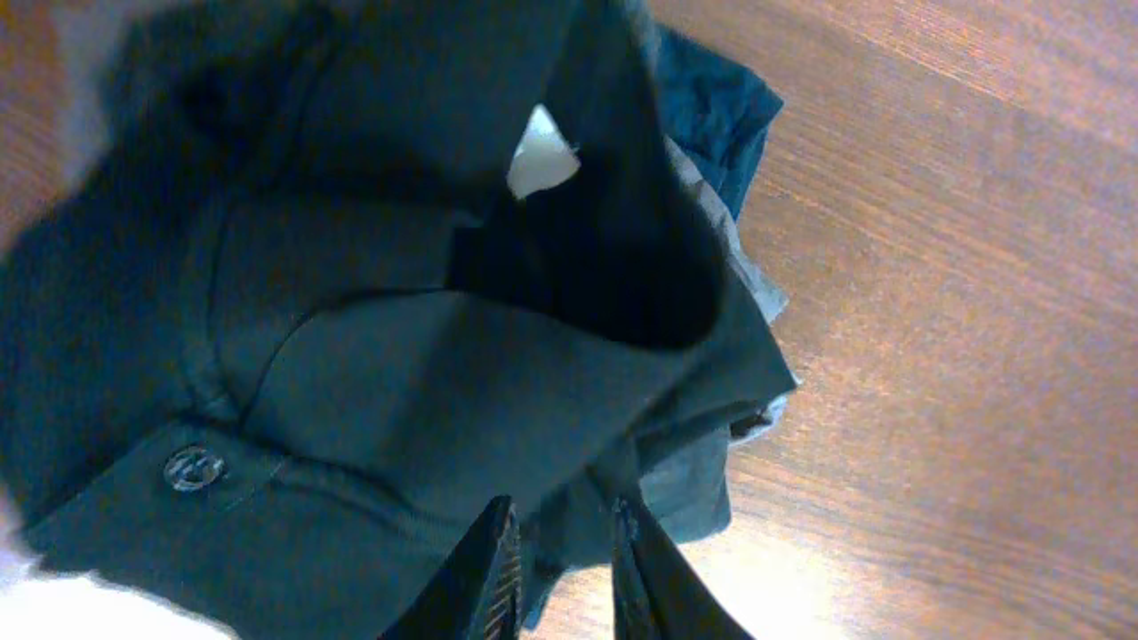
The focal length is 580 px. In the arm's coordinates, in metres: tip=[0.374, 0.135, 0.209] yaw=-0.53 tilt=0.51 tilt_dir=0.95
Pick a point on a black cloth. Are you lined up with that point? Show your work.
Black cloth: at (246, 322)
Going straight down, the gripper lands at: (558, 465)
Gap right in the picture ≈ -0.079 m
Gap up in the picture ≈ 0.035 m
Picture right, in the arm's axes = (cos(yaw), sin(yaw)) = (cos(-0.53), sin(-0.53)) = (0.863, -0.506)
Picture up, in the arm's axes = (-sin(yaw), cos(yaw)) = (0.506, 0.863)
Move = gap right × picture right + gap up × picture up = -0.079 × (0.863, -0.506) + 0.035 × (0.506, 0.863) = (-0.050, 0.070) m
New position = tip + move = (0.374, 0.135) + (-0.050, 0.070) = (0.324, 0.205) m
Length of the move = √((-0.050)² + 0.070²) = 0.086 m
Lined up (within 0.02 m)? 0.086 ≥ 0.02, so no
